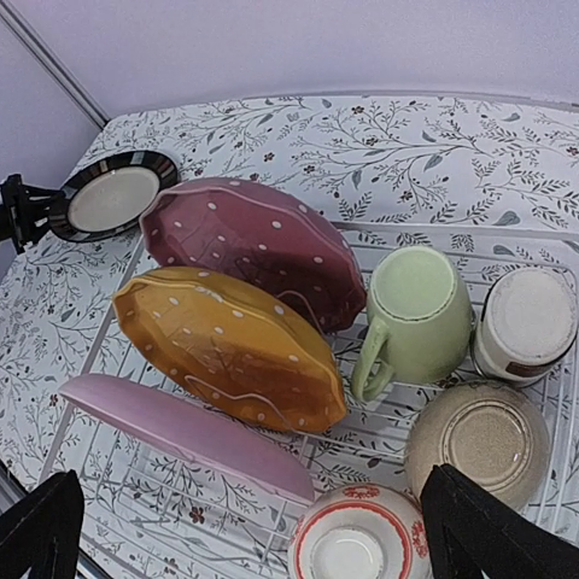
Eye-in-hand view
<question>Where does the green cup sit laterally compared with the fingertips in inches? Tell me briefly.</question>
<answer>4.1 in right or so.</answer>
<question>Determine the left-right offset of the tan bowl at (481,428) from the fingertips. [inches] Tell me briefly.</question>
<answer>5.8 in right or so.</answer>
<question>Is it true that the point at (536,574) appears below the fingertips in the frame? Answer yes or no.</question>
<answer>Yes.</answer>
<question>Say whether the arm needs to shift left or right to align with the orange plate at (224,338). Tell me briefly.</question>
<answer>That's left.</answer>
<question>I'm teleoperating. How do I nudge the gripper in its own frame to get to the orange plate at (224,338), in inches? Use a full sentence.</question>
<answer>It's 0.7 in left, 2.9 in down and 7.5 in forward in the gripper's frame.</answer>
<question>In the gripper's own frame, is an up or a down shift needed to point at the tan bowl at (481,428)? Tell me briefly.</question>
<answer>It's down.</answer>
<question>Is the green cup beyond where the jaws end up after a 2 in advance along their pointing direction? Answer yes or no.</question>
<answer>yes</answer>
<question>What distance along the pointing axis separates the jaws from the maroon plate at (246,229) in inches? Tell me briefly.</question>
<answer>Roughly 9.1 in ahead of the tips.</answer>
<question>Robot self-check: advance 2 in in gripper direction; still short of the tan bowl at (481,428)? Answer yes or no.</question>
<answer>yes</answer>
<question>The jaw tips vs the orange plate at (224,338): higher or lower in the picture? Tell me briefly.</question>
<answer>The jaw tips are lower in the picture.</answer>
